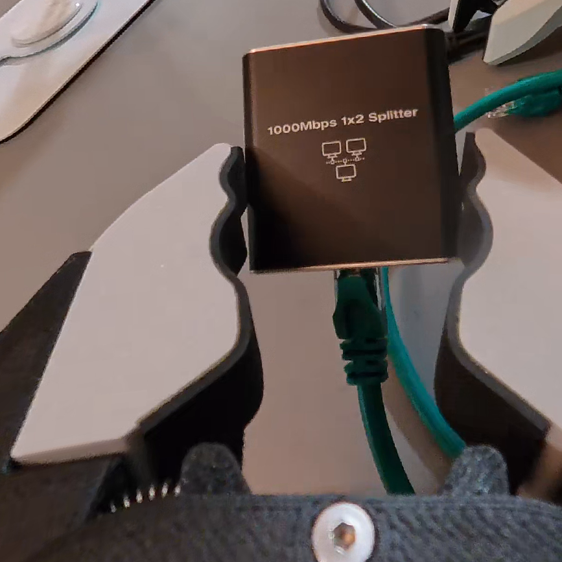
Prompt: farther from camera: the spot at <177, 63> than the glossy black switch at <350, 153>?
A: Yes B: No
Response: A

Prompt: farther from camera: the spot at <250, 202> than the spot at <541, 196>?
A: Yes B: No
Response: A

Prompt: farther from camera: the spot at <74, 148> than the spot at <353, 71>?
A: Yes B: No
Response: A

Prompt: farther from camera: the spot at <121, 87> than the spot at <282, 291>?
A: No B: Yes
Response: B

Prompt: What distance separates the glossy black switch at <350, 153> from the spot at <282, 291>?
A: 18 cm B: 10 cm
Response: B

